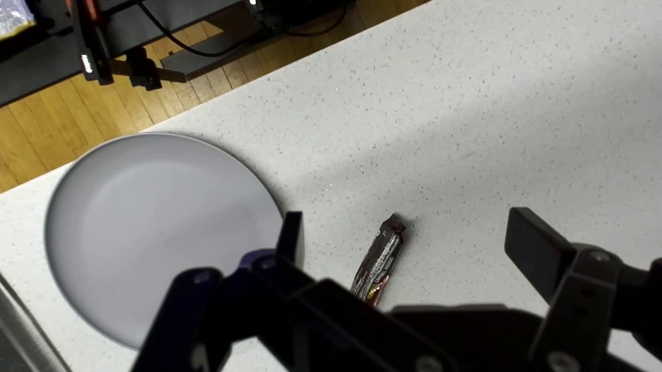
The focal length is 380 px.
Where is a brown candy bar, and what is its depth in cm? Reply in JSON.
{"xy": [380, 259], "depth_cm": 40.2}
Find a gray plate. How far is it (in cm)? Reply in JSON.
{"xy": [162, 208], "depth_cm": 41.5}
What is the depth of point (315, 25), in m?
1.21
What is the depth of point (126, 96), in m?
1.26
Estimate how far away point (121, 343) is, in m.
0.44
